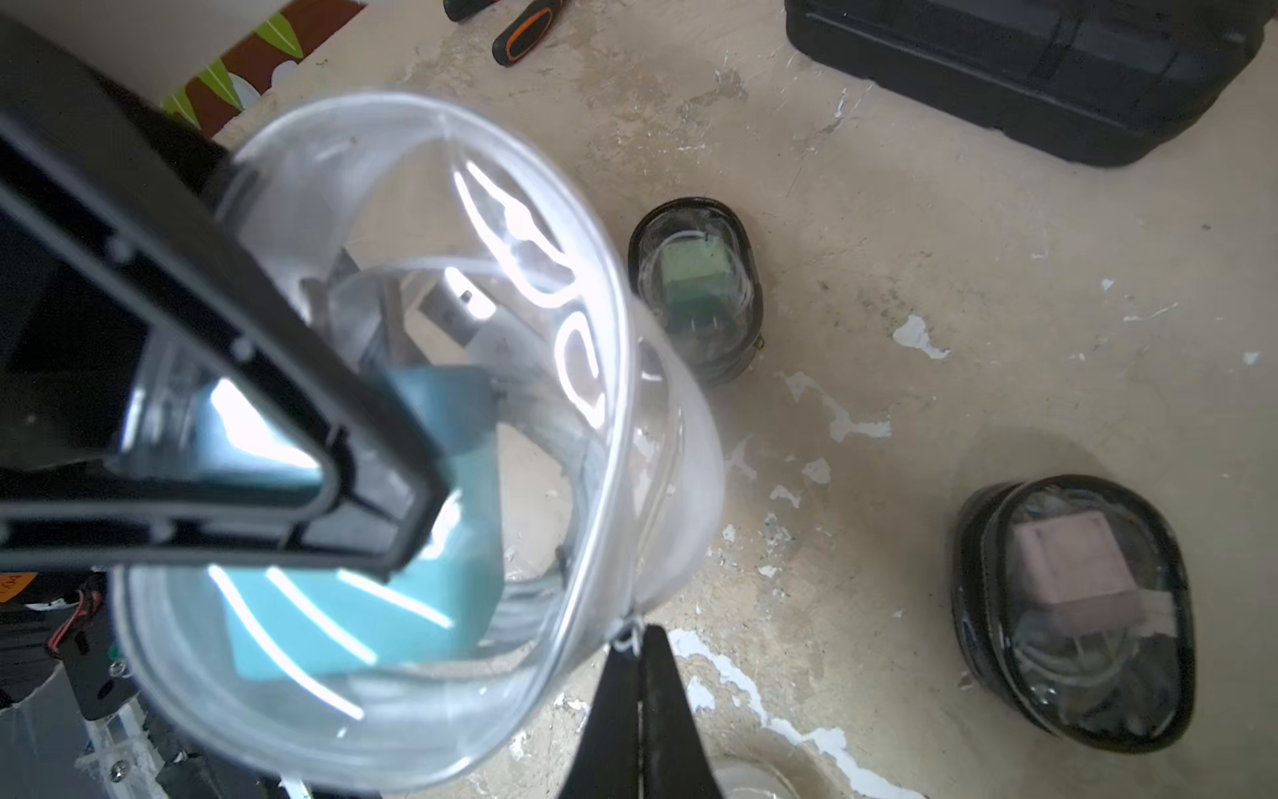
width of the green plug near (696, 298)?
~4.1 centimeters
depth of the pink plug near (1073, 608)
~19.2 centimeters
